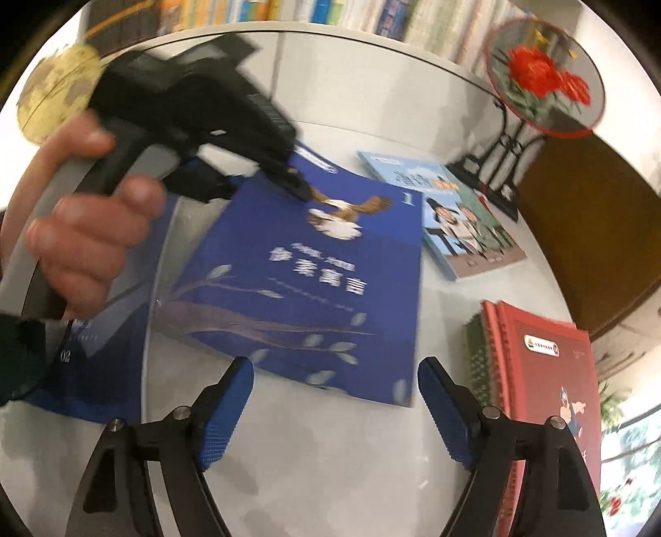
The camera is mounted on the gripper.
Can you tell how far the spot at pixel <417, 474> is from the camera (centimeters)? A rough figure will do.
12 centimeters.
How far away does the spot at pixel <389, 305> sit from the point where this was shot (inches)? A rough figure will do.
7 inches.
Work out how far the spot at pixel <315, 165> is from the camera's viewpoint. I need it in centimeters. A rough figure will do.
25 centimeters.
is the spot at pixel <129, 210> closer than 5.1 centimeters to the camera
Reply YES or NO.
NO.
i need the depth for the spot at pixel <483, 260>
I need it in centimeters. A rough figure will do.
24 centimeters.
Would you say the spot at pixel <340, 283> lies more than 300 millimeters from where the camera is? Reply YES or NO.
NO.
